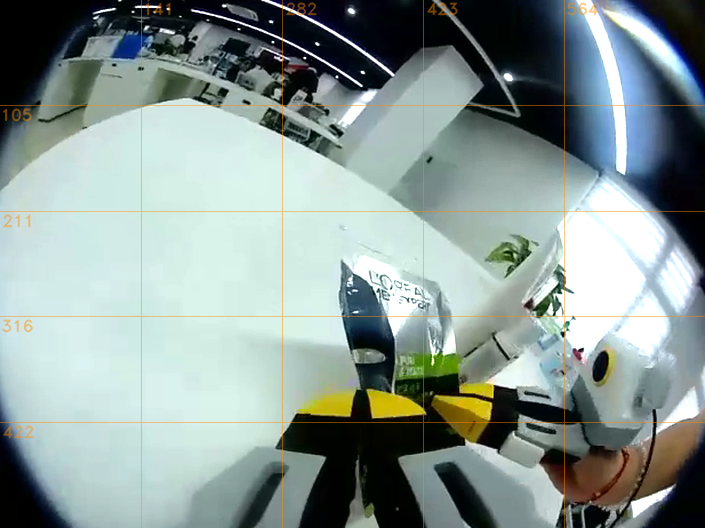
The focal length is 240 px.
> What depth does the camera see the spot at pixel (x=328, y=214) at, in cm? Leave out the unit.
40.2
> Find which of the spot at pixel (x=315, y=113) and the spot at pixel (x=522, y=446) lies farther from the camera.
spot at pixel (x=315, y=113)
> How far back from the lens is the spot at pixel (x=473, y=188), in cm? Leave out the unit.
255.5
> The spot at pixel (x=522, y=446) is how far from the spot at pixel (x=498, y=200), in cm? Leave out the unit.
278.2
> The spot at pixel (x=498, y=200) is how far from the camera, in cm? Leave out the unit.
226.9
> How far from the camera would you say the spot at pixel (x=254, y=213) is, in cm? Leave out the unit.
25.9
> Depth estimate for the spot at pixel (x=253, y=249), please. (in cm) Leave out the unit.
21.3
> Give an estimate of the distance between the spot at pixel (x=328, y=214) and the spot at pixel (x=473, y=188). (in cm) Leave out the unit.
275.3
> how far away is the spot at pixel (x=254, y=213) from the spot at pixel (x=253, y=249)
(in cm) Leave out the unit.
6.8
